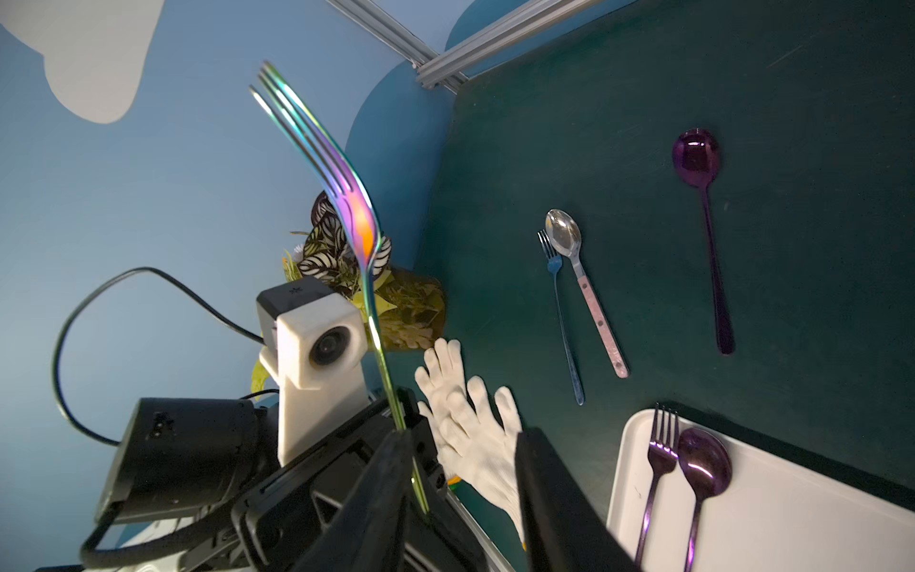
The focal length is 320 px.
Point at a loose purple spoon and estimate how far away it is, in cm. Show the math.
Pixel: (713, 267)
Endpoints: (691, 129), (734, 348)
Size in the image = sqrt((734 - 691)^2 + (348 - 129)^2) = 223 px
Real size: about 20.6 cm
Distance = focal length * real size / size in the image = 320 * 20.6 / 223 = 29.6 cm
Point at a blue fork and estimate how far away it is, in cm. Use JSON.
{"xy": [561, 317], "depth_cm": 42.4}
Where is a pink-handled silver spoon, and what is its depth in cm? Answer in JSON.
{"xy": [589, 297], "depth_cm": 39.0}
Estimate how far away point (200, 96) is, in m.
0.51
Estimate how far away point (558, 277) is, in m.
0.44
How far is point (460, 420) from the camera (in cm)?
51.0
